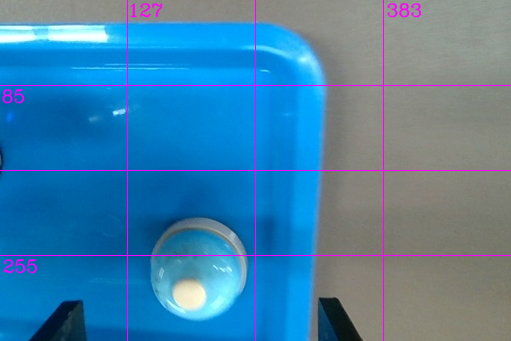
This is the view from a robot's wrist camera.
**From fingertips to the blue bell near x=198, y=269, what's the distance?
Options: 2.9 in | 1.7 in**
2.9 in

